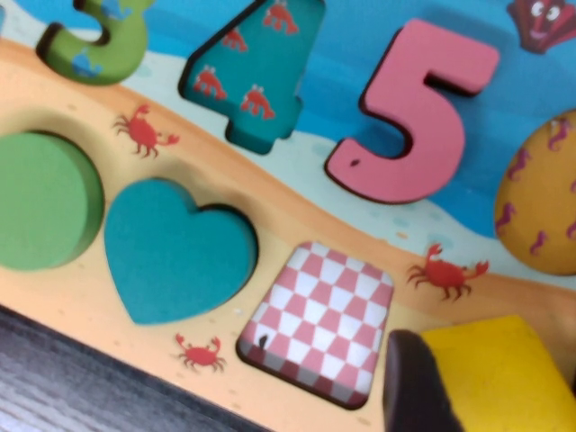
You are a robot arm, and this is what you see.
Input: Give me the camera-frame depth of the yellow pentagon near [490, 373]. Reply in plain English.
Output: Relative to the camera, the yellow pentagon near [490, 373] sits at a depth of 107 mm.
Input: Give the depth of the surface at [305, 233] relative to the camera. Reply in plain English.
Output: The distance between the lens and the surface at [305, 233] is 123 mm.
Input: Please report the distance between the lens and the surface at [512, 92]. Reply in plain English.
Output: Measured from the camera, the surface at [512, 92] is 113 mm away.
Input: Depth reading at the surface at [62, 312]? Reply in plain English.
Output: From the viewpoint of this photo, the surface at [62, 312] is 135 mm away.
